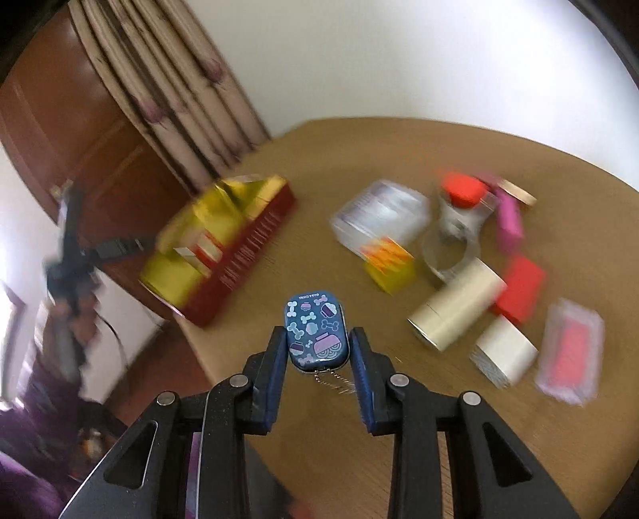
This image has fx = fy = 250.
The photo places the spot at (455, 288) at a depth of 17 cm.
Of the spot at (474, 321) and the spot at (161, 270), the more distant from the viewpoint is the spot at (161, 270).
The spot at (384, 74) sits 40 cm from the camera.
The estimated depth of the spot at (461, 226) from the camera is 21 cm.
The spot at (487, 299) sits 16 cm from the camera.
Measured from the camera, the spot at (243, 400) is 7 cm away.
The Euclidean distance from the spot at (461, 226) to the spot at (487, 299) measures 8 cm.
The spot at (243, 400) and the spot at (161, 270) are 39 cm apart.
